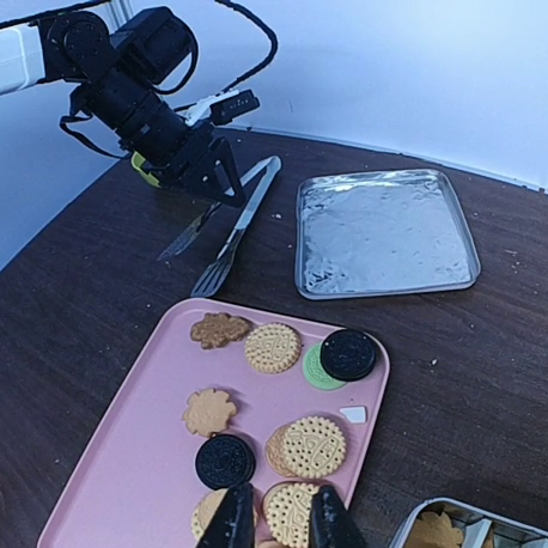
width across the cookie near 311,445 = 4.5 cm
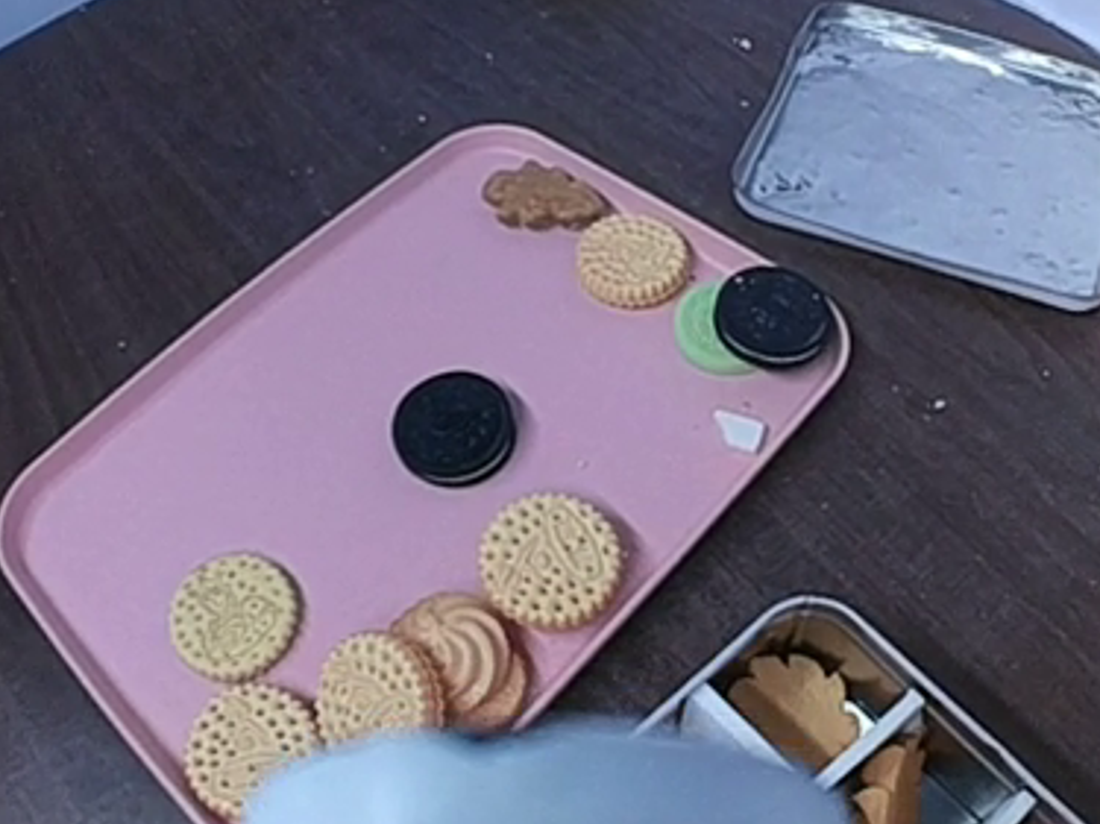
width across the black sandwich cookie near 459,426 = 4.8 cm
